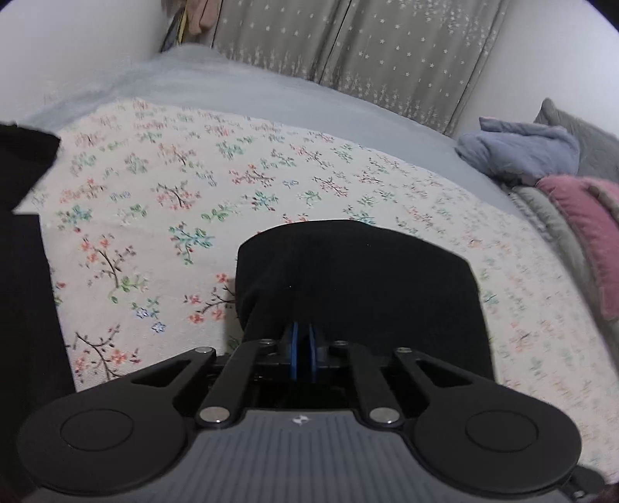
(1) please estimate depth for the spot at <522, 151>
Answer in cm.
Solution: The camera is 79 centimeters from the spot at <522, 151>.
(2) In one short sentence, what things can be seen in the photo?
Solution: A black gripper, black cloth, a floral sheet on a bed, folded blue-grey and pink fabric, and a grey curtain are in view.
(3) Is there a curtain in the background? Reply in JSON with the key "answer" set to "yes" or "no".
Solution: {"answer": "yes"}
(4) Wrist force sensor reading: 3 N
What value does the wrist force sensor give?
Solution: 3 N
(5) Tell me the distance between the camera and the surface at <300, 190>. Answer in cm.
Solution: 39 centimeters from the camera.
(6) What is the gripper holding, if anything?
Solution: Nothing clearly visible
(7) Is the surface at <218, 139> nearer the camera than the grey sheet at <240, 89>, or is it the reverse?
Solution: The surface at <218, 139> is nearer the lens.
